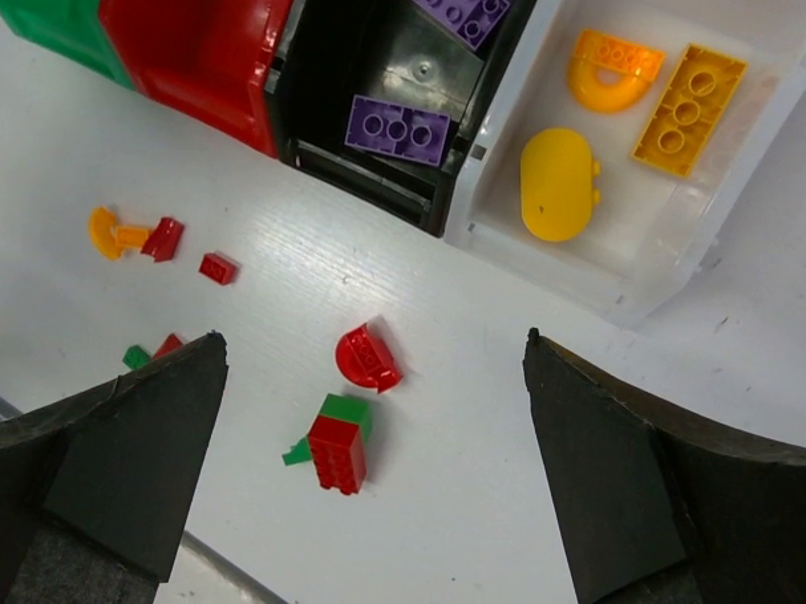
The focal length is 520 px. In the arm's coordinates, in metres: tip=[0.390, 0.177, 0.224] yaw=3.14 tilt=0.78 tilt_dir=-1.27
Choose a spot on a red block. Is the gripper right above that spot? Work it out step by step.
Red block: at (335, 438)
Where the gripper would land: (479, 269)
Error right in the picture: about -0.089 m
Error up in the picture: about -0.113 m
Picture right, in the arm's axes = (cos(yaw), sin(yaw)) = (cos(3.14), sin(3.14)) = (-1.000, 0.002)
Picture up, in the arm's axes = (-sin(yaw), cos(yaw)) = (-0.002, -1.000)
Move = error right * picture right + error up * picture up = -0.089 * (-1.000, 0.002) + (-0.113) * (-0.002, -1.000) = (0.089, 0.113) m
New position = tip + move = (0.390, 0.177) + (0.089, 0.113) = (0.479, 0.290) m
Distance to move = sqrt(0.089^2 + 0.113^2) = 0.144 m
Lined up (within 0.02 m)? 0.144 >= 0.02, so no
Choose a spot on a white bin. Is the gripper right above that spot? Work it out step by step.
White bin: at (644, 242)
Where the gripper would land: (479, 269)
Error right in the picture: about 0.100 m
Error up in the picture: about 0.019 m
Picture right, in the arm's axes = (cos(yaw), sin(yaw)) = (cos(3.14), sin(3.14)) = (-1.000, 0.002)
Picture up, in the arm's axes = (-sin(yaw), cos(yaw)) = (-0.002, -1.000)
Move = error right * picture right + error up * picture up = 0.100 * (-1.000, 0.002) + 0.019 * (-0.002, -1.000) = (-0.100, -0.019) m
New position = tip + move = (0.390, 0.177) + (-0.100, -0.019) = (0.290, 0.158) m
Distance to move = sqrt((-0.100)^2 + (-0.019)^2) = 0.102 m
Lined up (within 0.02 m)? 0.102 >= 0.02, so no
